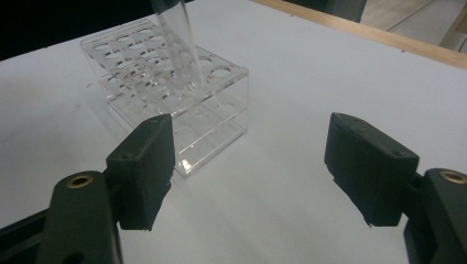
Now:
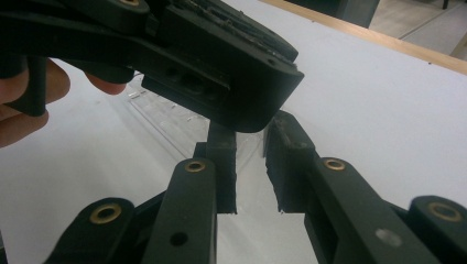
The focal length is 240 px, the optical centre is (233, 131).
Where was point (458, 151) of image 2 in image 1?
[421, 134]
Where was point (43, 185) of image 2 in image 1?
[24, 186]
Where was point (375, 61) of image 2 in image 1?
[349, 51]
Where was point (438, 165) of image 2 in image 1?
hidden
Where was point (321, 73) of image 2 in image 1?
[295, 66]
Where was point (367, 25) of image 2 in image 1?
[359, 16]
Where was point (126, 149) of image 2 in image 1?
[103, 148]
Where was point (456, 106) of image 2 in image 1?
[424, 91]
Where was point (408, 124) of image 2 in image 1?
[375, 111]
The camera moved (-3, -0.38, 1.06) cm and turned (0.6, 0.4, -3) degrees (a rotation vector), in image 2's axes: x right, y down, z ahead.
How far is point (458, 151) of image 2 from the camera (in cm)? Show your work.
Same point in image 1: (421, 134)
Lens distortion: small
Corrected for the turn = (421, 134) rotated by (-0.6, -0.4, 3) degrees = (418, 146)
Parallax in x = 418 - 458 = -40 px
Pixels from centre = 418 - 233 = 185 px
Depth = (focal length · move right - pixels from centre · move ahead) / parallax = (240 · (-3) - 185 · 1.06) / (-40) = (-720 - 196.1) / (-40) = -916.1 / (-40) = 22.9 cm
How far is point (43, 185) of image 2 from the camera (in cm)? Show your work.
Same point in image 1: (24, 186)
Lens distortion: small
Corrected for the turn = (24, 186) rotated by (-0.6, -0.4, 3) degrees = (18, 178)
Parallax in x = 18 - 43 = -25 px
Pixels from centre = 18 - 233 = -215 px
Depth = (focal length · move right - pixels from centre · move ahead) / parallax = (240 · (-3) - (-215) · 1.06) / (-25) = (-720 - (-227.9)) / (-25) = -492.1 / (-25) = 19.7 cm
